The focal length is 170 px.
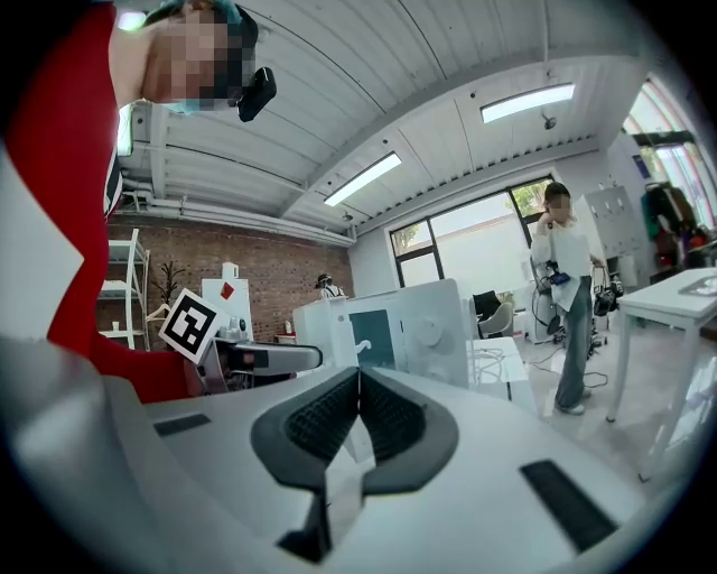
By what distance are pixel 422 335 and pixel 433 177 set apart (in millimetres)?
3190

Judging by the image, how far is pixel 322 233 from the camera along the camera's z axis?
3.178m

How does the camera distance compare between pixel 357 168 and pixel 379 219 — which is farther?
pixel 379 219

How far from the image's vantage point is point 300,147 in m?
1.619

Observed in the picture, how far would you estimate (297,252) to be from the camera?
3145 mm

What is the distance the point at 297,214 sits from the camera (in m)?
2.991

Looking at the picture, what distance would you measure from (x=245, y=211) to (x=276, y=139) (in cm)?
151.6

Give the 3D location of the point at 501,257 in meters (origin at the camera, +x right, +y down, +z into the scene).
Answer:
(2.493, -0.484, 2.451)

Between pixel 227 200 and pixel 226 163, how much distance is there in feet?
2.760

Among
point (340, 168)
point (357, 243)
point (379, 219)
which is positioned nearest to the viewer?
point (340, 168)

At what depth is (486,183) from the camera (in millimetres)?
2308

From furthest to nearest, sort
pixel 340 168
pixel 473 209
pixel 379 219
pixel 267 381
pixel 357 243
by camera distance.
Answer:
pixel 357 243 > pixel 379 219 > pixel 473 209 > pixel 340 168 > pixel 267 381

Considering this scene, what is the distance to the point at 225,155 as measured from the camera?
137.7 cm

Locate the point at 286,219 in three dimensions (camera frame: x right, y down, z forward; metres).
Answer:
(-1.429, -1.291, 3.067)

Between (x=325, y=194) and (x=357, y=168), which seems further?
(x=325, y=194)

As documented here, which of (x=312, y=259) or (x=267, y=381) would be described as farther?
(x=312, y=259)

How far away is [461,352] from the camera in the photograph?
20.6 cm

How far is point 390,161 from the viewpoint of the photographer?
166.5 cm

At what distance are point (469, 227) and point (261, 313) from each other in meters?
3.932

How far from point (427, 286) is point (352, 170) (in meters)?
2.552

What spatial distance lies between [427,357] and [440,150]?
280.5cm

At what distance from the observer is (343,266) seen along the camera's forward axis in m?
4.032

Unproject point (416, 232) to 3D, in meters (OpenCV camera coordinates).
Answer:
(1.217, -1.114, 3.434)
